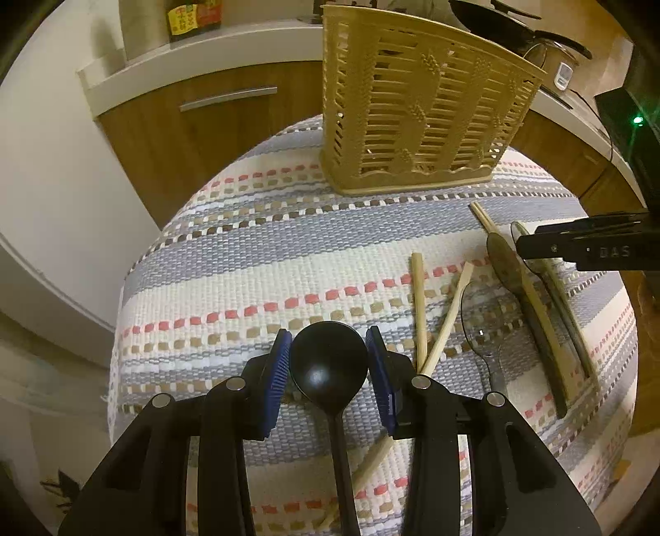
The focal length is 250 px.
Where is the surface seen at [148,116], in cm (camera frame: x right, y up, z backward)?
(-27.0, 23.3, -24.8)

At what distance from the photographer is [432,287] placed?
0.539 feet

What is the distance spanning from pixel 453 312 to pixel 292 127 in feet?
0.820

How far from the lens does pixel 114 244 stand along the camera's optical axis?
29.9 centimetres

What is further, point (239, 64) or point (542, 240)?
point (239, 64)

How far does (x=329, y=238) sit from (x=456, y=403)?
5.39 inches

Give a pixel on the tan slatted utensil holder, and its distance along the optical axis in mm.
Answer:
(420, 107), 134 mm

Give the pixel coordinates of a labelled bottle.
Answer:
(193, 16)

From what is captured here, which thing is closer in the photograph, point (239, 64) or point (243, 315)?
point (243, 315)

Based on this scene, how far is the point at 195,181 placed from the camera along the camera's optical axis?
386 mm

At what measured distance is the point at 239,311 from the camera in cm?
15.1

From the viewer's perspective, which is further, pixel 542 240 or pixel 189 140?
pixel 189 140

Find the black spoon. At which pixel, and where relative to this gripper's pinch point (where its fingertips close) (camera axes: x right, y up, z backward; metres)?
[327,363], offset (-0.001, -0.005, 0.024)

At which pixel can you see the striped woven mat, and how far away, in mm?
[256, 271], 164 mm

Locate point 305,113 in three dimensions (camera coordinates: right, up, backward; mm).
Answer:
(-37, 237, -319)

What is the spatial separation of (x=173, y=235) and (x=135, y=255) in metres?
0.304

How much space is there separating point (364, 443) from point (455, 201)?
20.5 centimetres

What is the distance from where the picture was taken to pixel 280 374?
0.093m

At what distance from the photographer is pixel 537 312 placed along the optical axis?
154 millimetres

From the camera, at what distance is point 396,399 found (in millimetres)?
72

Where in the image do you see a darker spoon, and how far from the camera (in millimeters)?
(507, 268), 170 millimeters

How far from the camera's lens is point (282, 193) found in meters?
0.198
